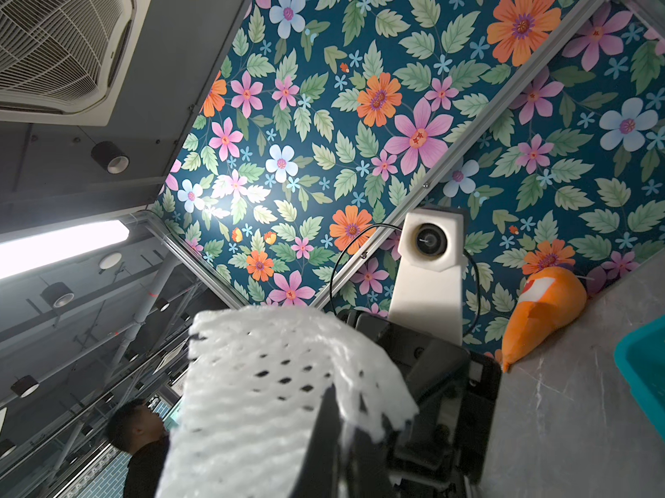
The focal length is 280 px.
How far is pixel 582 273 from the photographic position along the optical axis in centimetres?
60.8

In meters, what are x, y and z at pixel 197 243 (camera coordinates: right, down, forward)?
(-0.399, -0.017, 0.830)

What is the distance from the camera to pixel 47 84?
128.3cm

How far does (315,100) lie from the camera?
2.064 ft

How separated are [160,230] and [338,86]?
2.065 feet

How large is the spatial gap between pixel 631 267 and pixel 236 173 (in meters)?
0.919

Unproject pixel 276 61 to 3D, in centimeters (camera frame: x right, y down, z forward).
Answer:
(-12.6, -39.6, 62.2)

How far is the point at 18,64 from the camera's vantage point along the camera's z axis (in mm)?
1146

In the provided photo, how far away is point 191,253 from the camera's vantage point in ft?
2.775

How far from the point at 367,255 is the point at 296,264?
0.684 ft

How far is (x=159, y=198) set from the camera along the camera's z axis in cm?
81.4

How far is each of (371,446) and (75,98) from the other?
80.81 inches

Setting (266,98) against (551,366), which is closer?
(551,366)

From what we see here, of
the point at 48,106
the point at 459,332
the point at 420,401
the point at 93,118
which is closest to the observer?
the point at 420,401

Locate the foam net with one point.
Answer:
(259,388)

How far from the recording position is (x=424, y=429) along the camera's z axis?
153 millimetres

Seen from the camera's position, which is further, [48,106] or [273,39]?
[48,106]

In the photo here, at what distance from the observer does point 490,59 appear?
53.1 centimetres
